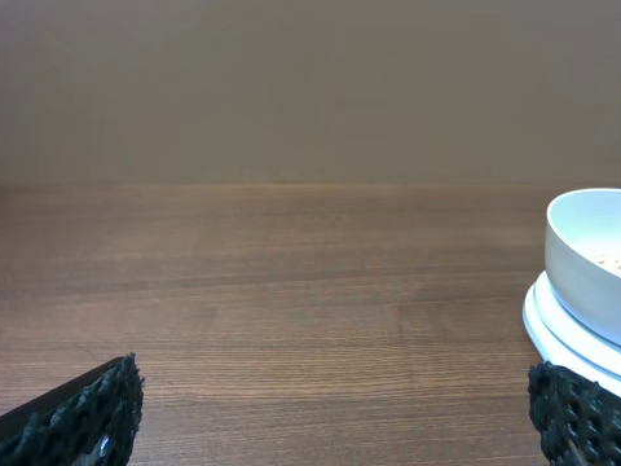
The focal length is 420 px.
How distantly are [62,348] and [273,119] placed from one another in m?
0.364

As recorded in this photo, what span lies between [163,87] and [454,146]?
0.401m

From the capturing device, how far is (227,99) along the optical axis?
1.834 feet

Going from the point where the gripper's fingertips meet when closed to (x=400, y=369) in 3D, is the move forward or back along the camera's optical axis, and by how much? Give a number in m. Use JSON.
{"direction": "forward", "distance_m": 0.218}

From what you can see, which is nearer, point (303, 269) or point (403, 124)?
point (303, 269)

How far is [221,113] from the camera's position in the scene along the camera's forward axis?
0.569 m

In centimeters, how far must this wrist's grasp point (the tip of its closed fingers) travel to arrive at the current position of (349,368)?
23.2

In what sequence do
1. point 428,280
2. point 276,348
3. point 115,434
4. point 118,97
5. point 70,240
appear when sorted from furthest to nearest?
point 118,97 > point 70,240 > point 428,280 > point 276,348 > point 115,434

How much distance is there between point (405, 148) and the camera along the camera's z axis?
590 millimetres

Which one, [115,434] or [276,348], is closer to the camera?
[115,434]

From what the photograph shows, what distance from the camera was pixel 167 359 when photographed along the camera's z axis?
0.328 m

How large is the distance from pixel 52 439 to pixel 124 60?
0.559 m

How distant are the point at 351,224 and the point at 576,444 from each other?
0.431 m

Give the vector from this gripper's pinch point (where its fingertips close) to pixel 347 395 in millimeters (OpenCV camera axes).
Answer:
(19, 81, 199)

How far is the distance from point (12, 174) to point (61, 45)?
200 millimetres

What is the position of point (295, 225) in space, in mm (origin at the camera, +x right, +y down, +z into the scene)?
(-17, -8, 505)

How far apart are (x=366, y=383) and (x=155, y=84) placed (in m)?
0.455

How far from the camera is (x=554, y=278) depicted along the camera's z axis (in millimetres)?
295

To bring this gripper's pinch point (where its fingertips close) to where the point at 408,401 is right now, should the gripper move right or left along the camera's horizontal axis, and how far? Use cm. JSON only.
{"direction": "right", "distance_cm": 6.1}

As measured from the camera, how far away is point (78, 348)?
339mm

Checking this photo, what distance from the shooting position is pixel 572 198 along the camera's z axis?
0.336 meters

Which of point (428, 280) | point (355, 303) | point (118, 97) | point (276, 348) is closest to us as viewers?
point (276, 348)

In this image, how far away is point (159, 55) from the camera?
533mm

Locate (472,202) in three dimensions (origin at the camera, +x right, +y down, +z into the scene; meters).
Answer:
(0.221, -0.041, 0.555)

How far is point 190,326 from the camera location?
358mm

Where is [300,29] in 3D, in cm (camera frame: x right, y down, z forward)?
(-1.1, -24.9, 51.4)

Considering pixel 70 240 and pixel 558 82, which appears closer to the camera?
pixel 70 240
